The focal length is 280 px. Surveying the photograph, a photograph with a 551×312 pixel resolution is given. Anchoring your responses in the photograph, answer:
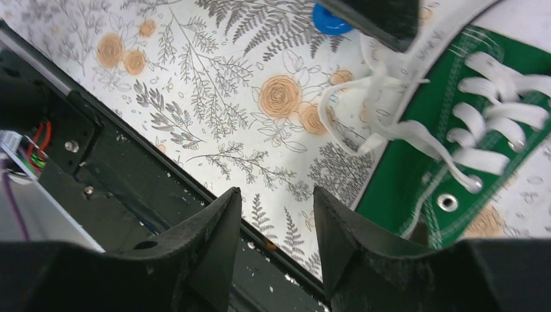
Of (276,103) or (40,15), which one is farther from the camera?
(40,15)

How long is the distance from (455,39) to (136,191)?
1.052 feet

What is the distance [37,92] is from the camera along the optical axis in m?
0.324

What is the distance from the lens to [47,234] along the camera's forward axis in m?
0.344

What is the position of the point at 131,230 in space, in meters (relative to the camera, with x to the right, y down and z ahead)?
(-0.159, 0.077, 0.302)

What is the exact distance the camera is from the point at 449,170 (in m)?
0.157

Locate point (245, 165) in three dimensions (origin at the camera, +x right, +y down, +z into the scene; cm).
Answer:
(-3.1, 0.6, 26.8)

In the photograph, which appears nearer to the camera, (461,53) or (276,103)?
(461,53)

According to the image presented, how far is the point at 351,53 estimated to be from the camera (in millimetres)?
239

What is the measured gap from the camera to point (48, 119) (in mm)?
335

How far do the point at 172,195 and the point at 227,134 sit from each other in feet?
0.290

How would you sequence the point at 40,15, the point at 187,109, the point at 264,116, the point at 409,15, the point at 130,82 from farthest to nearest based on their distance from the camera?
the point at 40,15, the point at 130,82, the point at 187,109, the point at 264,116, the point at 409,15

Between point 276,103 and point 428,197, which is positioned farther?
point 276,103

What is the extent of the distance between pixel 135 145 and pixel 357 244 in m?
0.295

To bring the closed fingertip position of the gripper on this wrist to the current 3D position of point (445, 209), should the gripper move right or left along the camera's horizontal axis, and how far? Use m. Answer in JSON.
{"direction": "right", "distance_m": 0.095}

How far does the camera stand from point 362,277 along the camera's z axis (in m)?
0.062

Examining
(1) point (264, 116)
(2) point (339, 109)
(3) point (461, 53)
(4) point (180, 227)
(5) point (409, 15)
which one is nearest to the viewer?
(4) point (180, 227)

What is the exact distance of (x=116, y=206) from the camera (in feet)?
1.014

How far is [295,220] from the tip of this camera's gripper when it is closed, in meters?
0.111

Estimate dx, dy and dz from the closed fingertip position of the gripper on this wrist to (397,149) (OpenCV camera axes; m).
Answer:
(0.083, -0.025, 0.045)

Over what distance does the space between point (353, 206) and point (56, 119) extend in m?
0.355

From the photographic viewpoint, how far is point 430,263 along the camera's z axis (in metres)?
0.040

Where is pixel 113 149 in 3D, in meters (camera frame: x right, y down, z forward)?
(-0.187, -0.011, 0.316)

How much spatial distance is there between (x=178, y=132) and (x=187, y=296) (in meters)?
0.249

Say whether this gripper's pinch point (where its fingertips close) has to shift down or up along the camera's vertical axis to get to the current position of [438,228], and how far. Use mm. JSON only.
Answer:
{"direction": "down", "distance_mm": 21}

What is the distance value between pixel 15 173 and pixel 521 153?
0.526 meters

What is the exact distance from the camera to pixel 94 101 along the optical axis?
331mm
